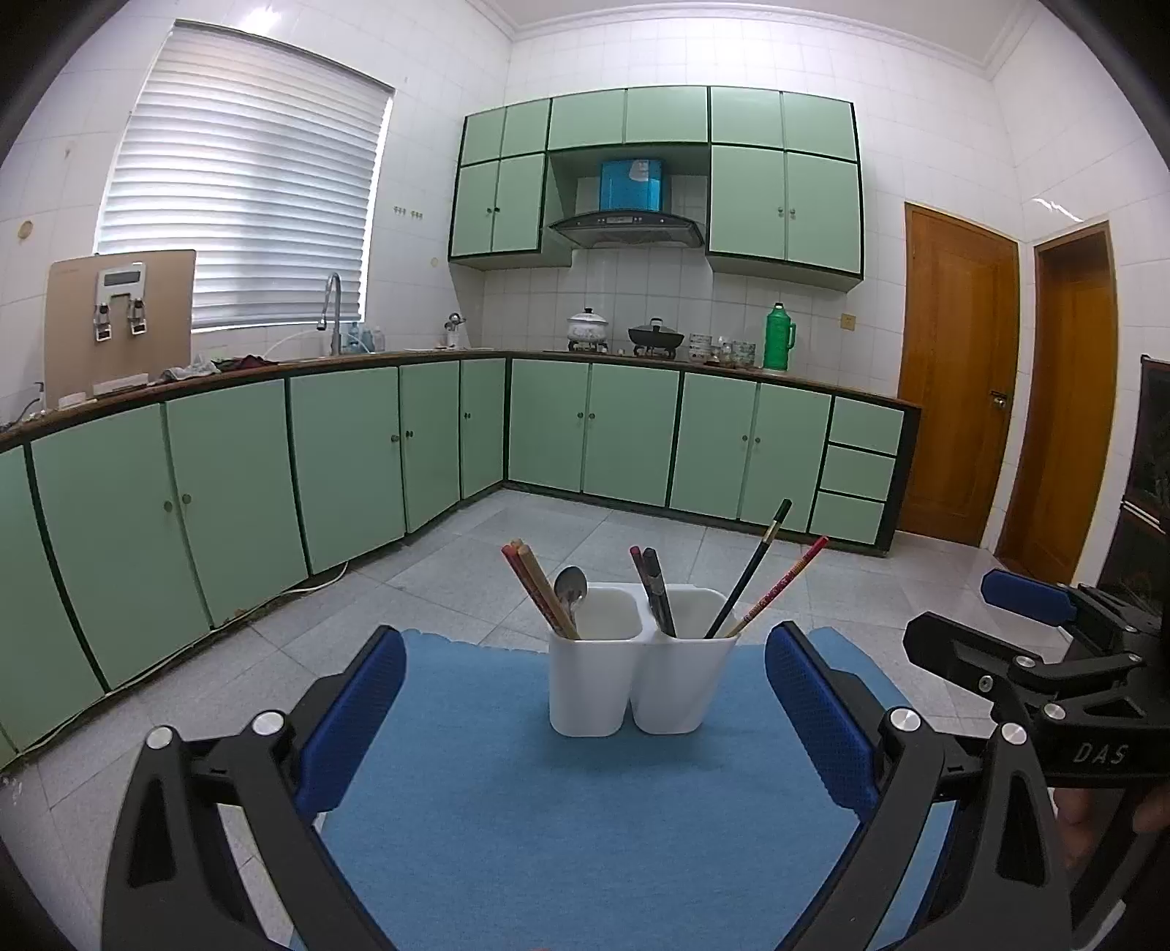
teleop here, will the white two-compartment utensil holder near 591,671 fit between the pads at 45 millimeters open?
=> no
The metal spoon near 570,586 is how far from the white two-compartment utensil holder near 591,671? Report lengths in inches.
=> Somewhere around 2.9 inches.
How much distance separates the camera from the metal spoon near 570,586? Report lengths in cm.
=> Maybe 36.0 centimeters.
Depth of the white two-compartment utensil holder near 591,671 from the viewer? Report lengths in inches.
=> Estimated at 12.6 inches.
